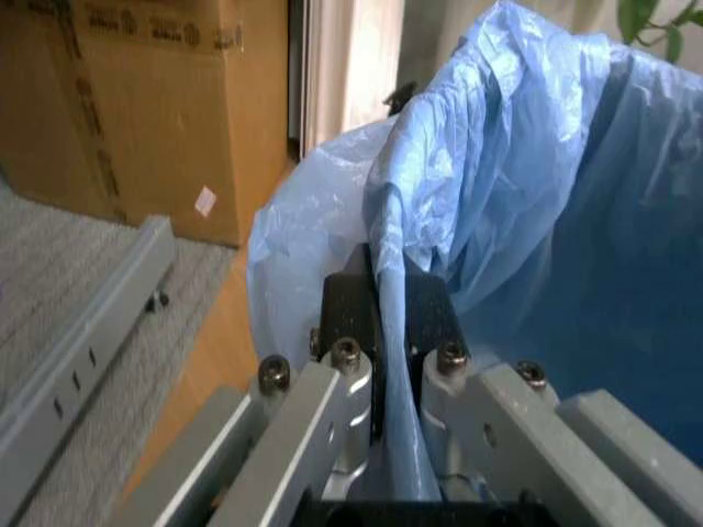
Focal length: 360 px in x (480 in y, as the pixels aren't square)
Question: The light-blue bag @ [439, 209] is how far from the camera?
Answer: It's 5.9 in away.

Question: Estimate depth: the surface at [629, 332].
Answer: Its depth is about 7.9 in.

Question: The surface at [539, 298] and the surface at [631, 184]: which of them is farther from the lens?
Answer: The surface at [539, 298], I'd say.

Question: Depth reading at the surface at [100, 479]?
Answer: Somewhere near 17.5 in.

